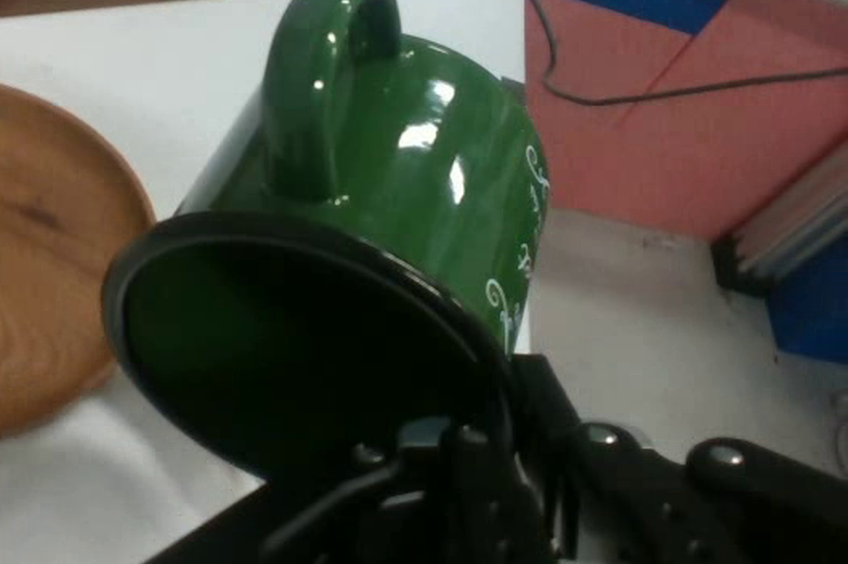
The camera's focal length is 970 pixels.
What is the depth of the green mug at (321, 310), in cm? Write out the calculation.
Physical size ≈ 9.9 cm
Edges: (223, 455), (485, 71)
Apparent size = √((485 - 223)² + (455 - 71)²) = 465 px
Depth = focal length × physical size / apparent size = 970 × 9.9 / 465 = 20.7 cm
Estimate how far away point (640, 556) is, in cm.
10.9
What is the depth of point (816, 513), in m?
0.125
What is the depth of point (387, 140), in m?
0.172
